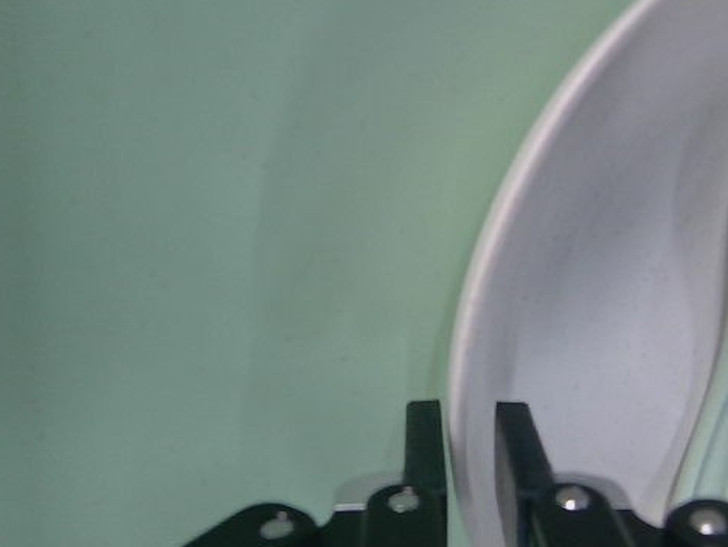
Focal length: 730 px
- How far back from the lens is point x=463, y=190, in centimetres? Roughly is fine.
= 16
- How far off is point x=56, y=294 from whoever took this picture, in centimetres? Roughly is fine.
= 14
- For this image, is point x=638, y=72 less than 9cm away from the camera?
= no
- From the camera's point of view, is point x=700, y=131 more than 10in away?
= no
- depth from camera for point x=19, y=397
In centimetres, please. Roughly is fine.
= 14
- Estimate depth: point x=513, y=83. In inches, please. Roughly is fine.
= 6
